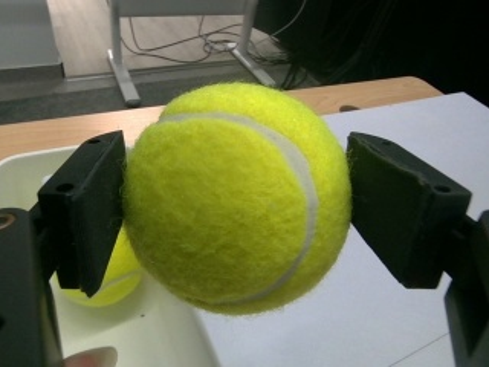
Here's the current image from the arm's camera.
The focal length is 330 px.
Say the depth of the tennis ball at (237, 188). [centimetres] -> approximately 8.3 cm
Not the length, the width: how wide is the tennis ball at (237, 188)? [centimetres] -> approximately 6.7 cm
